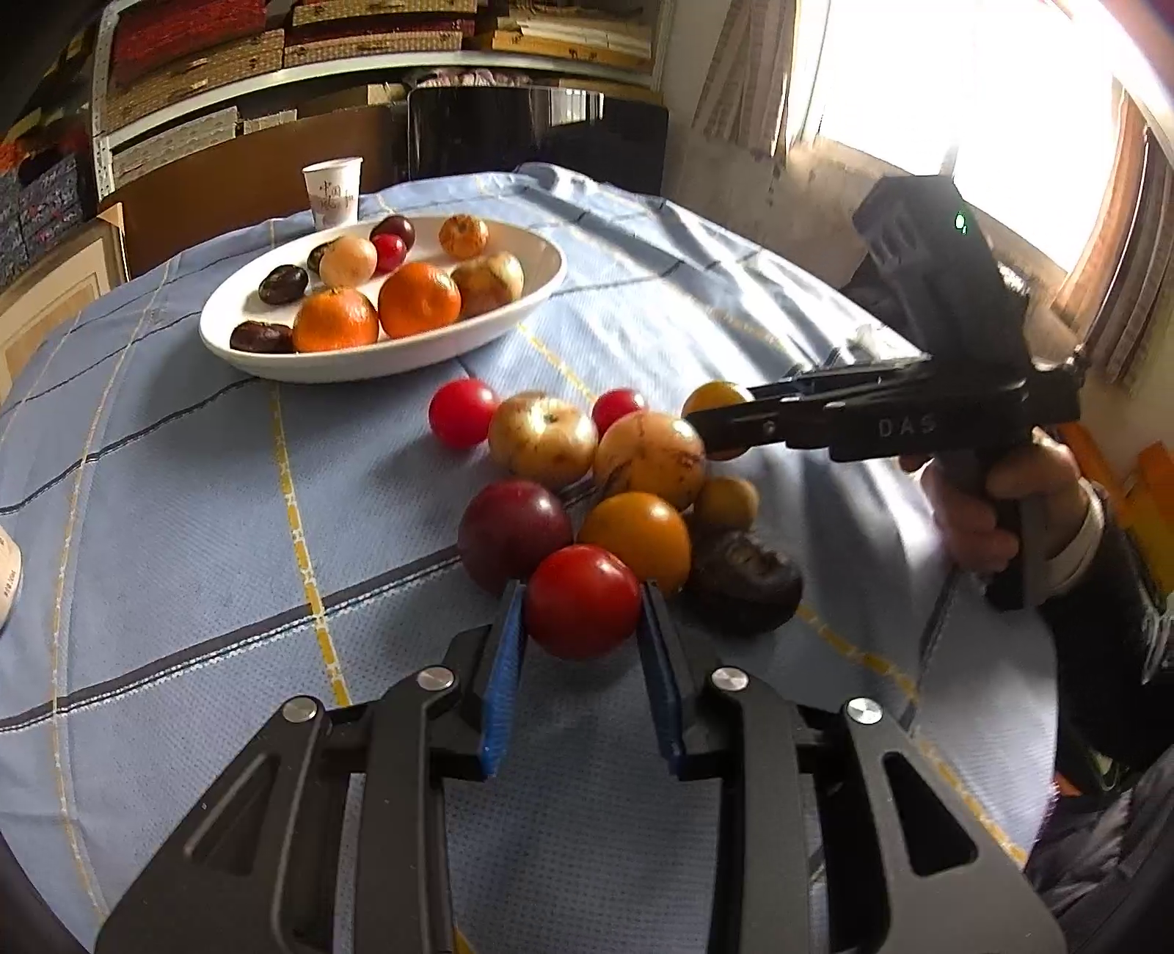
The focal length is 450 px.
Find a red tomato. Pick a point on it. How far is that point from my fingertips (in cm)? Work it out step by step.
Where the fingertips would meet: pixel (579, 601), depth ≈ 13.1 cm
Red tomato: pixel (580, 594), depth ≈ 10.5 cm
Forward = object depth − fingertip depth = 10.5 − 13.1 = -2.6 cm
Right of the fingertips ≈ 0.0 cm
Down from the fingertips ≈ -0.8 cm
Distance = √(forward² + right² + down²) = √((-2.6)² + 0.0² + (-0.8)²) = 2.7 cm
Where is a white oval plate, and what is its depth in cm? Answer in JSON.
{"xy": [234, 303], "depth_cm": 23.4}
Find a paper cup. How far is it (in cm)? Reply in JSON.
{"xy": [332, 183], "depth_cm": 36.3}
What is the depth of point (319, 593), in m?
0.143
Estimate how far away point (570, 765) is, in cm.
11.4
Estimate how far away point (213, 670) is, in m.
0.111
